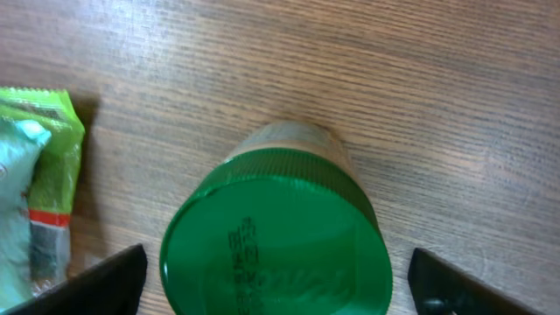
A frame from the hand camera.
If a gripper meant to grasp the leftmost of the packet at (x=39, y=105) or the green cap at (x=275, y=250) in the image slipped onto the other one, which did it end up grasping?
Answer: the green cap
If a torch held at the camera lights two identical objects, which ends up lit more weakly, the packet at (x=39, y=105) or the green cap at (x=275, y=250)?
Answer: the packet
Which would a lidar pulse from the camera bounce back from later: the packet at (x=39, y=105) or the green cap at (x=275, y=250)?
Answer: the packet
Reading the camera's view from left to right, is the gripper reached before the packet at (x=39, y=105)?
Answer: no
